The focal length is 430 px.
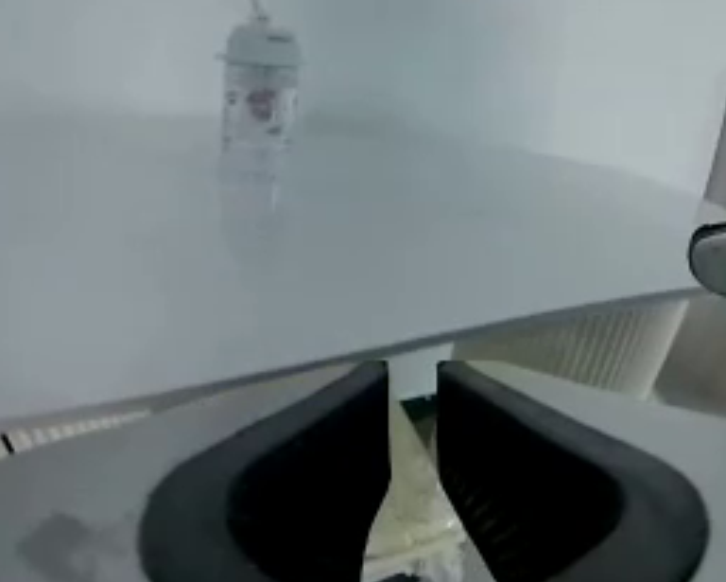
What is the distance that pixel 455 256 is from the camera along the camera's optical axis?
30.0cm

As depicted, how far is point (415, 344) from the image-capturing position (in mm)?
224

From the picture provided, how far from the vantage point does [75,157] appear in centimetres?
38.2

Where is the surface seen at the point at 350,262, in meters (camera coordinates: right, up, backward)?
(-0.008, 0.018, -0.278)

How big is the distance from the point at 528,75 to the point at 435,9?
238 millimetres

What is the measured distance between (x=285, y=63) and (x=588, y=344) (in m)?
0.448

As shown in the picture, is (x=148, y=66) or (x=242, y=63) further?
(x=148, y=66)

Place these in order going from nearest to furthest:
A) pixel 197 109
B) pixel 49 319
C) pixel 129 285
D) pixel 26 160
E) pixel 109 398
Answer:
1. pixel 109 398
2. pixel 49 319
3. pixel 129 285
4. pixel 26 160
5. pixel 197 109

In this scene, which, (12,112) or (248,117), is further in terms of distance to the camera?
(12,112)

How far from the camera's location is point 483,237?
33.3cm

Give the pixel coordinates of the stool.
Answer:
[398, 560]

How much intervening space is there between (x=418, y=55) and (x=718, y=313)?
1256 mm

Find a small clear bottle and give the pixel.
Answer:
(259,92)

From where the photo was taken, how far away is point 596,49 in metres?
0.715

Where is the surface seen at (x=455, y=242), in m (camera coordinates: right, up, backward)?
(0.069, 0.035, -0.320)

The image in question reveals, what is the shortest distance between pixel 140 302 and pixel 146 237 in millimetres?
74

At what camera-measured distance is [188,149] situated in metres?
0.441

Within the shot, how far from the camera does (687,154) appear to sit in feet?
3.200

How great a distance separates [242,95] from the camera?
428 millimetres
